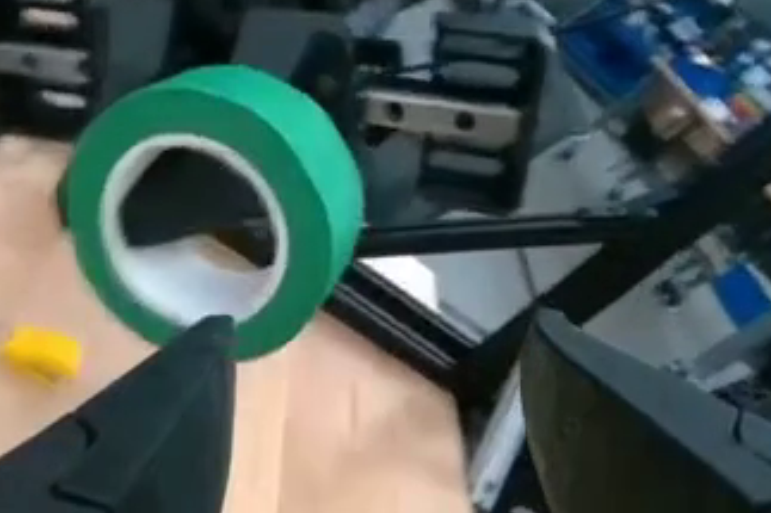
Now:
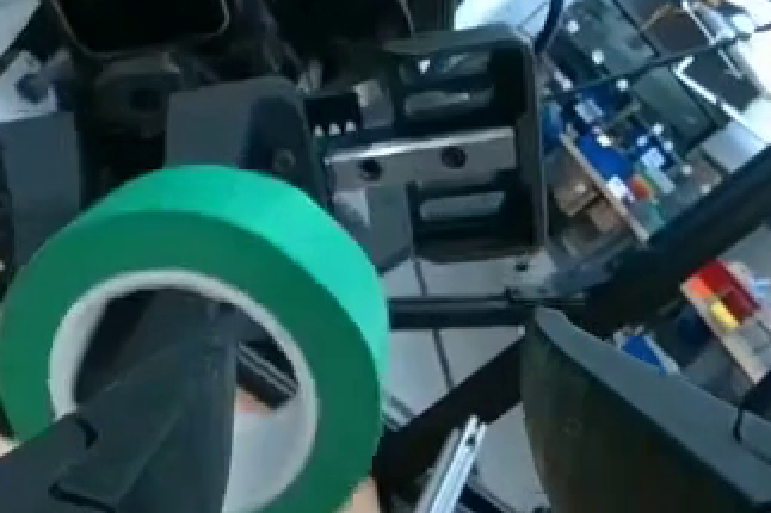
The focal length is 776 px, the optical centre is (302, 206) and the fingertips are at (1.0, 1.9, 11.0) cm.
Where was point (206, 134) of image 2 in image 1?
[268, 48]
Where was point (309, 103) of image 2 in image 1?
[358, 43]
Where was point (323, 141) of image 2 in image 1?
[362, 76]
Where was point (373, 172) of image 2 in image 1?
[397, 115]
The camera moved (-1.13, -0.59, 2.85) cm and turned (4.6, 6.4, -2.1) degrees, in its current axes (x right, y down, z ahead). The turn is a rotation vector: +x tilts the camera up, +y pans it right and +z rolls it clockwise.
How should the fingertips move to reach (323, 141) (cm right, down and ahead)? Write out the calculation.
Same point in image 1: (362, 76)
Lens distortion: small
With the camera's turn undone = (362, 76) rotated by (-4.6, -6.4, 2.1) degrees = (279, 140)
Disparity in x = 279 - 323 = -44 px
Pixels from centre = 279 - 302 = -23 px
Depth = (focal length * move right - pixels from centre * move ahead) / disparity = (776 * (-1.13) - (-23) * 2.85) / (-44) = (-876.88 - (-65.55)) / (-44) = -811.33 / (-44) = 18.4 cm
Right of the camera = (x - centre x) * depth / focal length = (323 - 302) * 18.4 / 776 = 0.5 cm
Down from the camera = (y - centre y) * depth / focal length = (141 - 206) * 18.4 / 776 = -1.5 cm
Offset = (right, down, depth) - fingertips = (0.5, -1.5, 18.4) - (1.0, 1.9, 11.0) = (-0.5, -3.4, 7.4) cm
Would closing now pinch that exact spot? no
